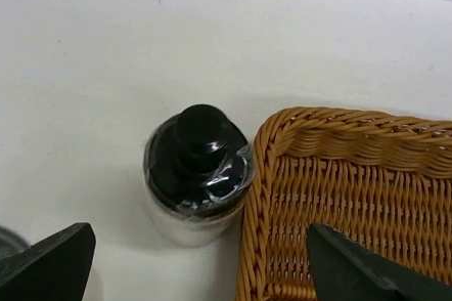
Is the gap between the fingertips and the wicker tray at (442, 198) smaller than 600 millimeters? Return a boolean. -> True
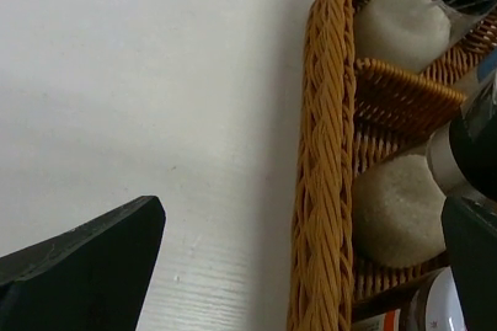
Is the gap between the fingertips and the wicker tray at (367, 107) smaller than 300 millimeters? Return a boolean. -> True
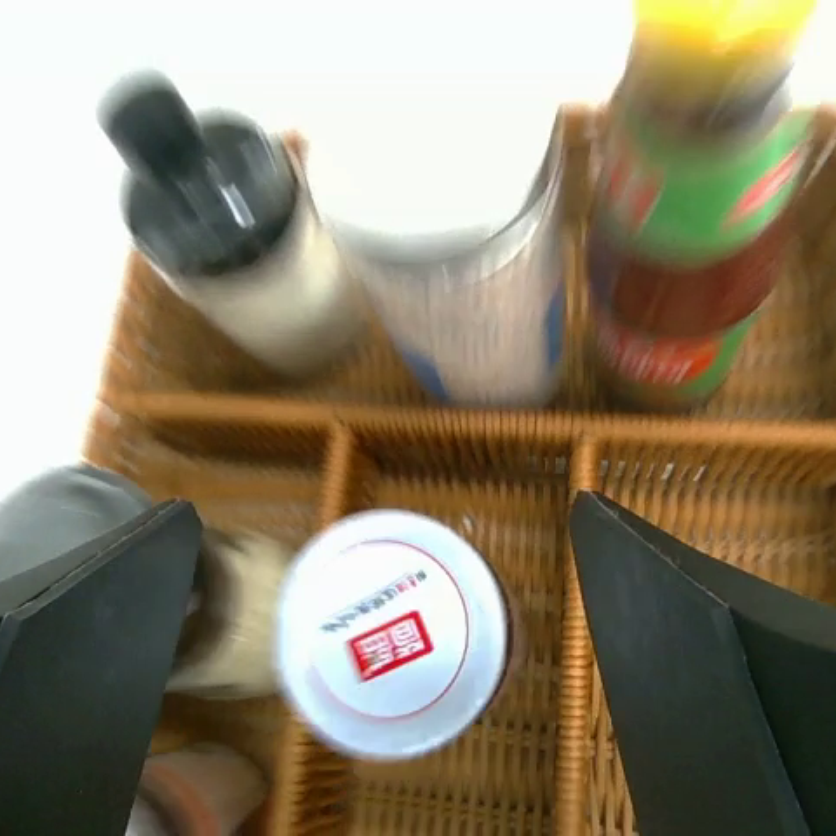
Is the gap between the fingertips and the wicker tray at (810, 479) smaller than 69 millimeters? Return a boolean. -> False
